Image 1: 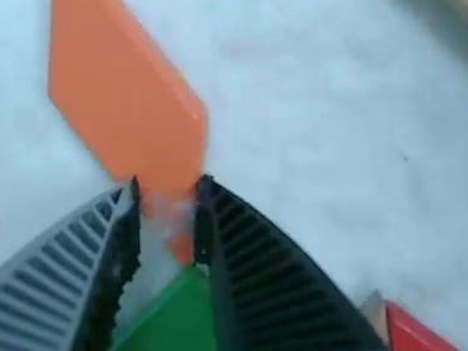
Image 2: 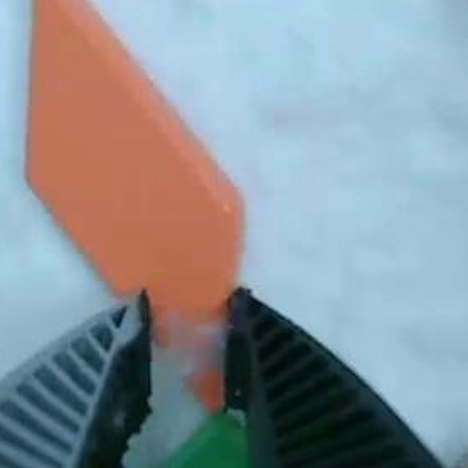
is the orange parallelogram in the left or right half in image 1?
left
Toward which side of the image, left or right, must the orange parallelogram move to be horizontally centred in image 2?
right
